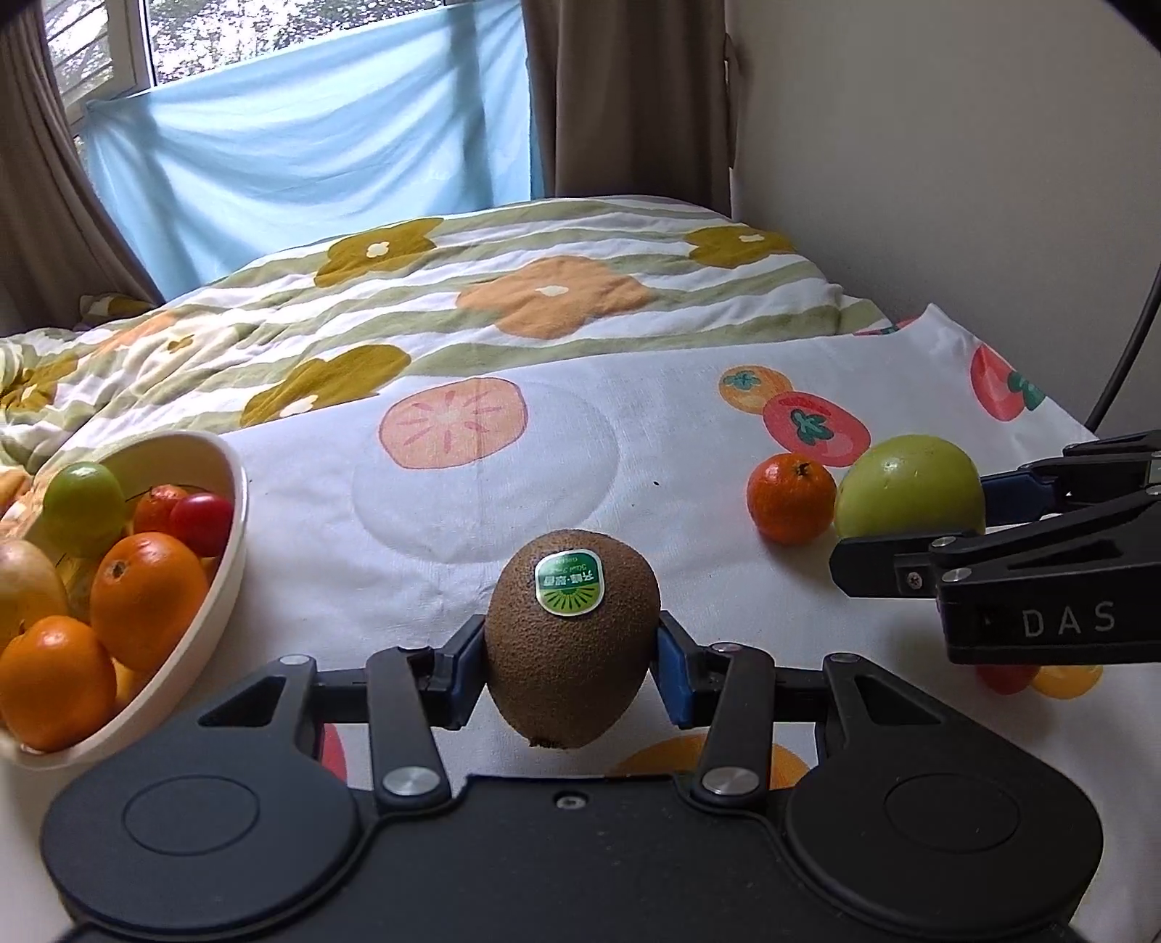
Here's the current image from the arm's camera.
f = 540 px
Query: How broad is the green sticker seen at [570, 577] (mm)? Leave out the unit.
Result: 16
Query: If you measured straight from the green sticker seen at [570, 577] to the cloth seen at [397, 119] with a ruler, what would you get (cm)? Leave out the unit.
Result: 148.7
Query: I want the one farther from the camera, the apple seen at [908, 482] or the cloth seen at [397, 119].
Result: cloth
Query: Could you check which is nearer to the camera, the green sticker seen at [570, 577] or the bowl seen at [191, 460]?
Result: green sticker
